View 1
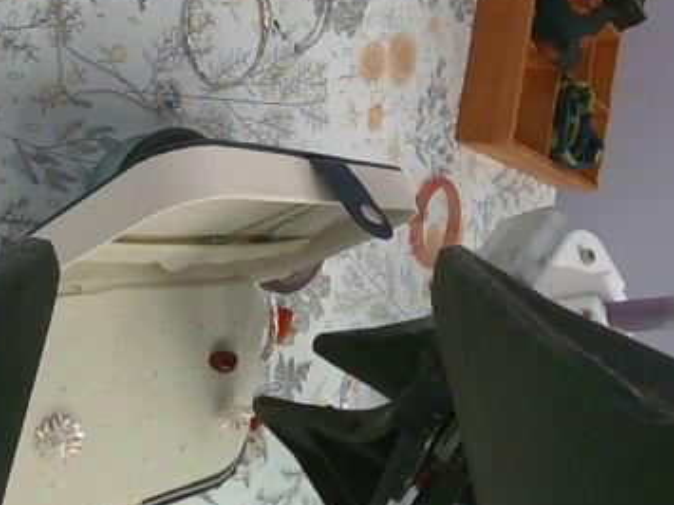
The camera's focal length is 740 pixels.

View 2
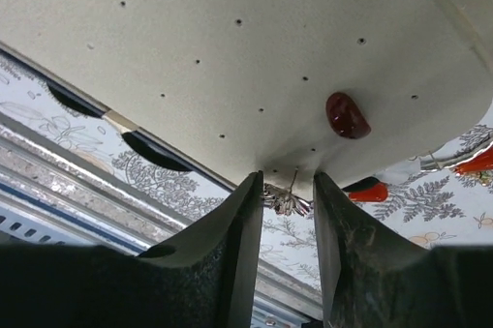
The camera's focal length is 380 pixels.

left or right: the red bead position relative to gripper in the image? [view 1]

left

